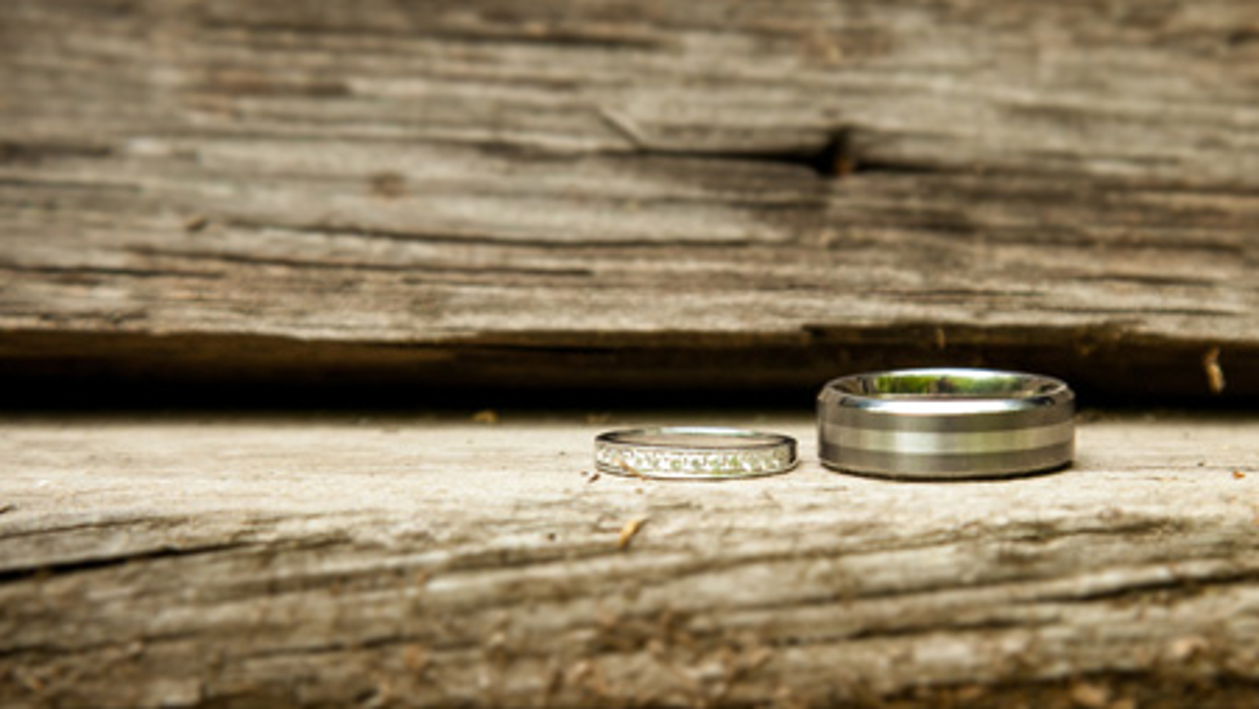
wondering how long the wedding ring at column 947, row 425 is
Roughly 0.023 m.
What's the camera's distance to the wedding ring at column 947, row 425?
It's 0.123 m away.
